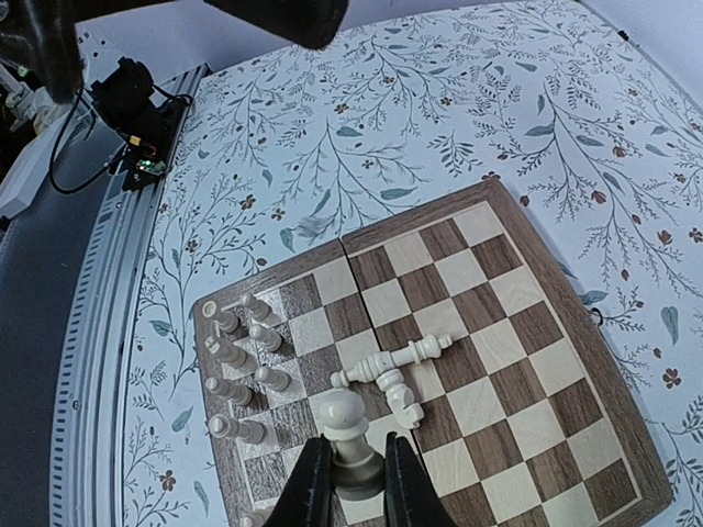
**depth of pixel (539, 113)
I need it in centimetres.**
35.6

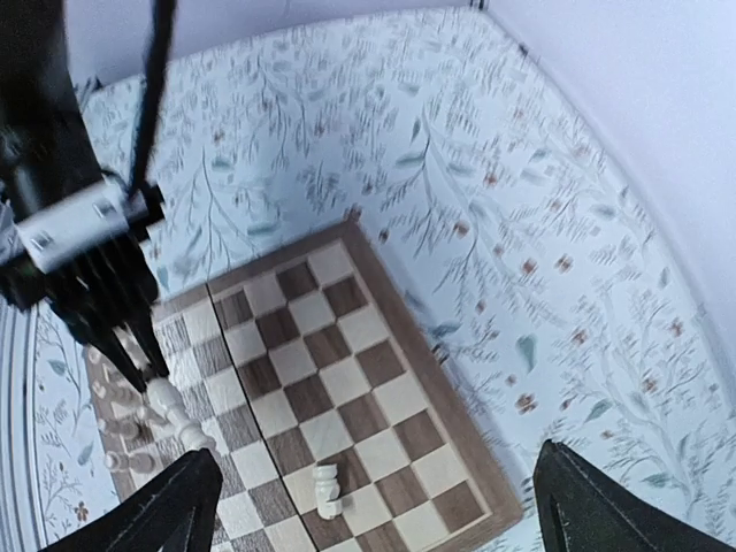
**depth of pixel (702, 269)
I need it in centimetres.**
33.3

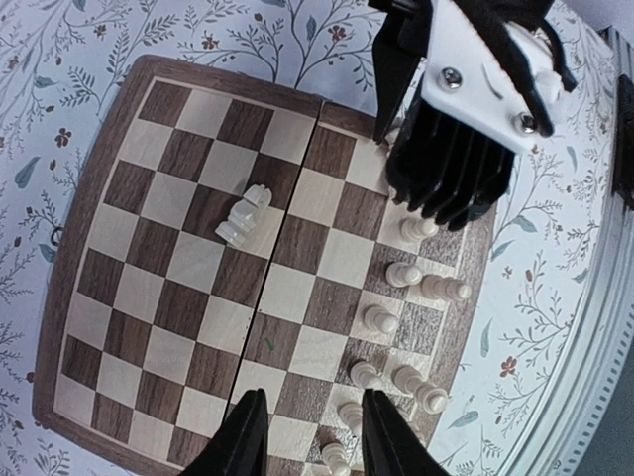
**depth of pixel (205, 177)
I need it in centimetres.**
19.9

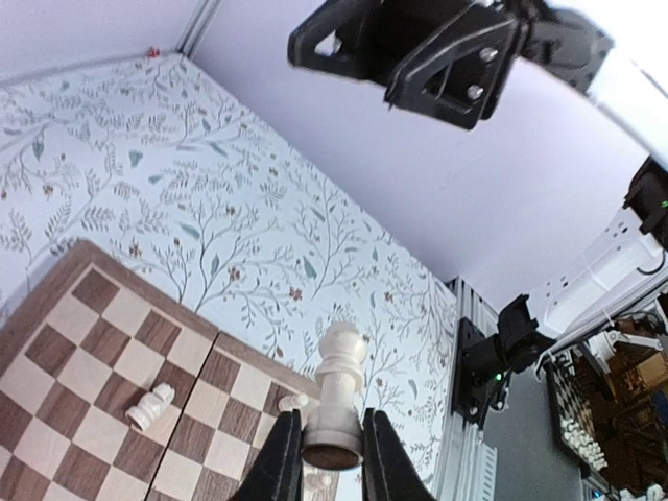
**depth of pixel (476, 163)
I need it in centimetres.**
58.1

